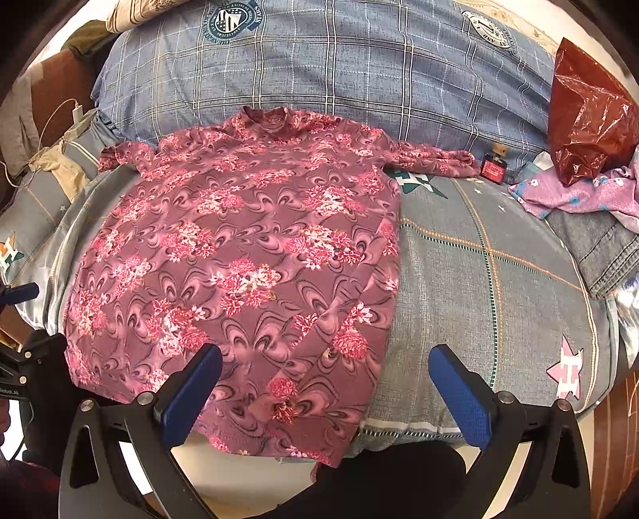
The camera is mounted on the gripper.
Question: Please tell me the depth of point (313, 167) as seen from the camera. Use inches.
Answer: 13.5

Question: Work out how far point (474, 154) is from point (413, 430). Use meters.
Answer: 0.526

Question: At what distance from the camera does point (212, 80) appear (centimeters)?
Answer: 36.6

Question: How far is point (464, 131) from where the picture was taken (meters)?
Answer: 0.386

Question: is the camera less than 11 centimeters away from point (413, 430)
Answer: No

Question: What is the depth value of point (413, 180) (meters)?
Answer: 0.342

